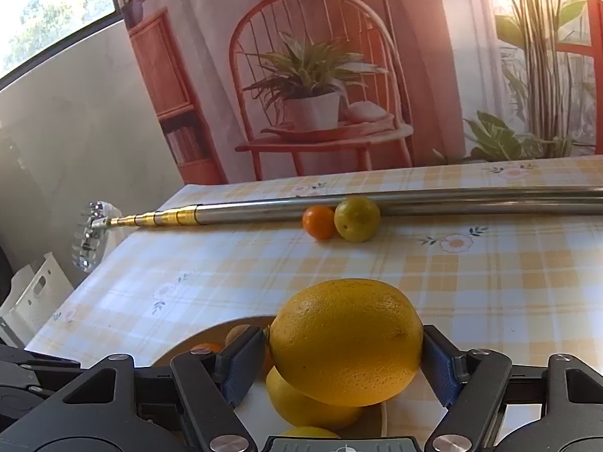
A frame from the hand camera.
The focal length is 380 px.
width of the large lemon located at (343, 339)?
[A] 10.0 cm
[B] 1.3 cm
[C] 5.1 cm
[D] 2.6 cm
C

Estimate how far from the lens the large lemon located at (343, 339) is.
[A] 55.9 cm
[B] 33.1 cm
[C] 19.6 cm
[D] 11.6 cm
D

